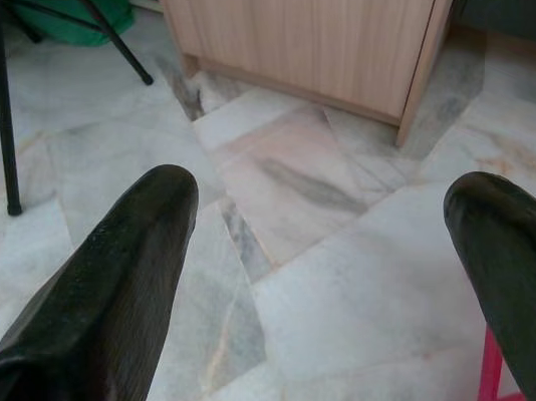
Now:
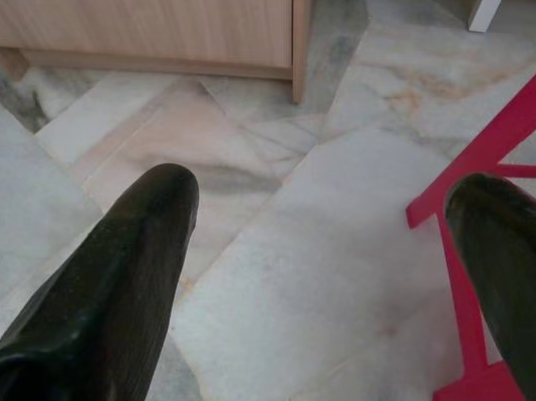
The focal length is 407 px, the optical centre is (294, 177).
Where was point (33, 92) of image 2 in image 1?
[198, 90]
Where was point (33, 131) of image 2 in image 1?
[191, 120]
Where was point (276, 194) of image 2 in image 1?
[361, 217]
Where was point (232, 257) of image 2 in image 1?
[313, 255]
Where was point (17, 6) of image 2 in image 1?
[210, 30]
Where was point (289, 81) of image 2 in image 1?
[396, 127]
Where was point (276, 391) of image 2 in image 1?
[320, 367]
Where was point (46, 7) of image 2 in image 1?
[229, 35]
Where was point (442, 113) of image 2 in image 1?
[527, 187]
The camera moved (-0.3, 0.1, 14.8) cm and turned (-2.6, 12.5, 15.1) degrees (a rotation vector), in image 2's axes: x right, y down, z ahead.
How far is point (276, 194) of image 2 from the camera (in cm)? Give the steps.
In image 1: (361, 217)
Lens distortion: small
Without the rotation = (361, 217) rotated by (2.6, -12.5, -15.1) degrees = (278, 191)
Shift in y = 191 − 194 = -3 px, too small to triangulate
Estimated depth ≈ 66.7 cm
